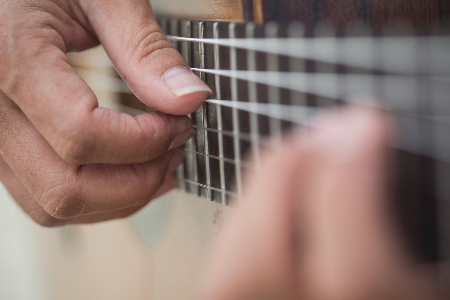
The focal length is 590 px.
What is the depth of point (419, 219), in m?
0.182
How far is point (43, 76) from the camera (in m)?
0.166
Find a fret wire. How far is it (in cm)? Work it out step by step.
Position in the image: (220, 119)
Edge pixels: (216, 22), (224, 204)
Apparent size = √((224 − 216)² + (204 − 22)²) = 182 px
Real size ≈ 5.8 cm
Distance = focal length × real size ÷ apparent size = 590 × 5.8 ÷ 182 = 18.8 cm
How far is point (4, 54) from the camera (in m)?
0.173
